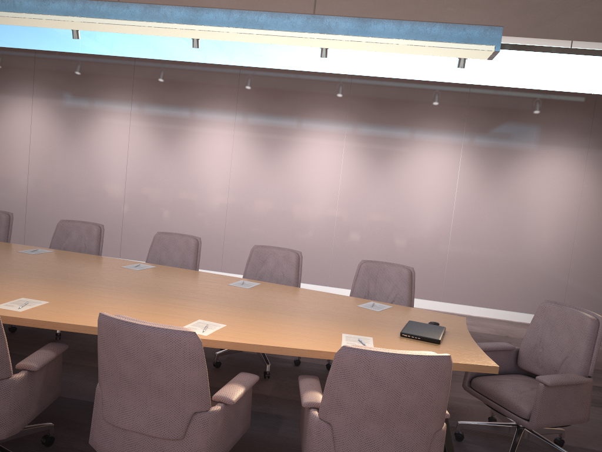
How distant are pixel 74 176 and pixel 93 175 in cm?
29

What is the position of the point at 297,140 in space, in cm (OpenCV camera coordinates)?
(-5, -117, 721)

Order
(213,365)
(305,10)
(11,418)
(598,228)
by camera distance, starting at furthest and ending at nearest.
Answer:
(598,228), (305,10), (213,365), (11,418)

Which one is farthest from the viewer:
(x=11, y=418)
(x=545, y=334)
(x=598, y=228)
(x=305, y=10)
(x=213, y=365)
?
(x=598, y=228)

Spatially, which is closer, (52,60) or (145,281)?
(145,281)

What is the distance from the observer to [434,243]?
7041mm

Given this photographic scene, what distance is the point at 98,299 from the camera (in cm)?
309

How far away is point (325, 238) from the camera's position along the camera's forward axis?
23.8ft

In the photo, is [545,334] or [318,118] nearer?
[545,334]

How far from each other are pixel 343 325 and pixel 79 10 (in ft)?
8.25

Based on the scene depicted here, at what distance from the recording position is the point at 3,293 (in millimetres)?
2983

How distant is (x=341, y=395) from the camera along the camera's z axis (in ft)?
6.92

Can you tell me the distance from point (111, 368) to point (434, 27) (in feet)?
7.93

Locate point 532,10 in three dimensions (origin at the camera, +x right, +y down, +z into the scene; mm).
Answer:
(1837, -1706, 4140)

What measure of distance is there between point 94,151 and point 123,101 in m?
0.85

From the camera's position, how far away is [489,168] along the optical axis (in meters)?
6.87

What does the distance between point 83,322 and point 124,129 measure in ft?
18.0

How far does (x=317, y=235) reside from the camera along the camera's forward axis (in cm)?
726

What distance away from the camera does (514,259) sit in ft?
22.7

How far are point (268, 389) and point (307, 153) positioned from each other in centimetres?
399

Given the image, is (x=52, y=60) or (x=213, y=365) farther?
(x=52, y=60)

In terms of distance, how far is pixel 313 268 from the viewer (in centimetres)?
731

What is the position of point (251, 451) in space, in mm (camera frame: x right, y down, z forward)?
(-282, 1297, 2998)
